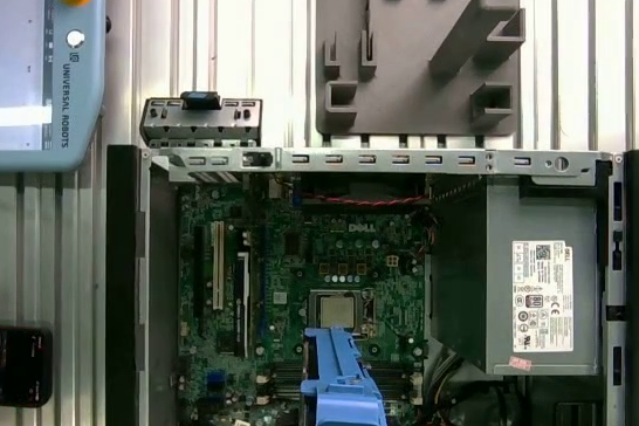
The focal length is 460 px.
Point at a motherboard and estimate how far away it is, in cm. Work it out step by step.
Position in the image: (273, 267)
Edge pixels: (181, 308), (425, 310)
Size in the image = √((425 - 181)² + (310 - 308)²) = 244 px
Physical size ≈ 24.2 cm
Depth = focal length × physical size / size in the image = 460 × 24.2 / 244 = 45.6 cm
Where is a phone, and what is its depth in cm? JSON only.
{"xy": [0, 366], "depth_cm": 46.0}
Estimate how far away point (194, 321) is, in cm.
45.5
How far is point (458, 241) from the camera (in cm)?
38.4
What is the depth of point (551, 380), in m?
0.419
